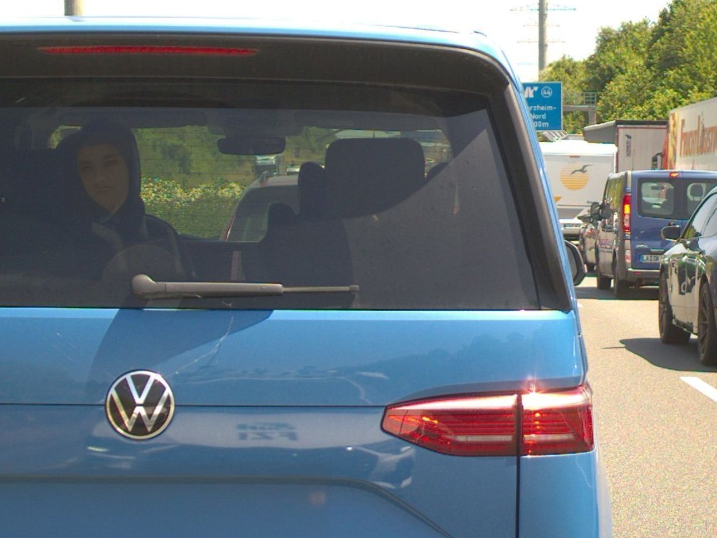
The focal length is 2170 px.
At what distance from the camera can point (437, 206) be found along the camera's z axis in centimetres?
420

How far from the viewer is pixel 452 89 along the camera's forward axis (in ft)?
13.7

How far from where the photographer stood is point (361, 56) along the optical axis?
411cm

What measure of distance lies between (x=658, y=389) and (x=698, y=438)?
3.53 meters

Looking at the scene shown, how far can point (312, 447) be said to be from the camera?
4.08 meters

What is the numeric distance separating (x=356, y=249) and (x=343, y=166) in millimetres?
175

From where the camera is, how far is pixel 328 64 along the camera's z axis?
4.10 meters

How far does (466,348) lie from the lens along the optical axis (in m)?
4.10

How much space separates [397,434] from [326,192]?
48 cm

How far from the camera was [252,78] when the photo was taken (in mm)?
4160

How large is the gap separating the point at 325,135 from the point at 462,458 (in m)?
0.67

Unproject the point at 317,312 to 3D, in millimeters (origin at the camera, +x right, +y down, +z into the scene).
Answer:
(-78, 84, 4158)

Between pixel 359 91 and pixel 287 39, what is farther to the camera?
pixel 287 39

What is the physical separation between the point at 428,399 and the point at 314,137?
54 cm

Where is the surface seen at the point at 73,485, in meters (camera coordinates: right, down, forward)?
(-0.54, 0.41, 4.11)

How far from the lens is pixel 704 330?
2217cm

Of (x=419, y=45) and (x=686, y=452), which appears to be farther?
(x=686, y=452)

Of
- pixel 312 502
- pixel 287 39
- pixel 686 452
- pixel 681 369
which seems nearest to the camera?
pixel 312 502

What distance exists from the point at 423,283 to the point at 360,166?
259 millimetres

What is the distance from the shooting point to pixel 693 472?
38.8 feet

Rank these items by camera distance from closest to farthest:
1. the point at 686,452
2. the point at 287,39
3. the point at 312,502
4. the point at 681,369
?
the point at 312,502 → the point at 287,39 → the point at 686,452 → the point at 681,369

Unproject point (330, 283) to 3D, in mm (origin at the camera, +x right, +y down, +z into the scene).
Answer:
(-57, 29, 4391)
